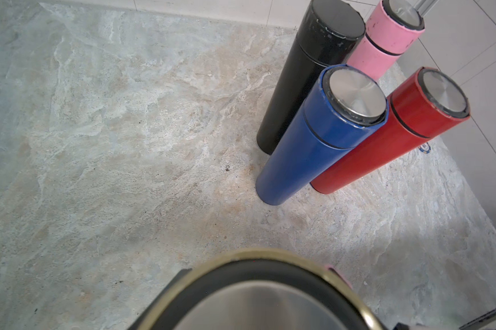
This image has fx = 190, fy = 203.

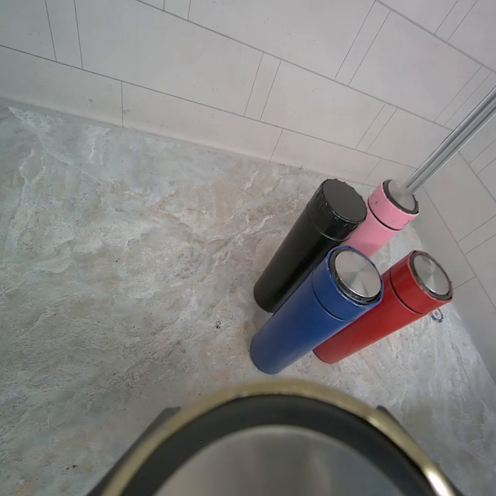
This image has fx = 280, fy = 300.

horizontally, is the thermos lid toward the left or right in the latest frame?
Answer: right
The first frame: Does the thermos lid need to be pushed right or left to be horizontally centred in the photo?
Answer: left
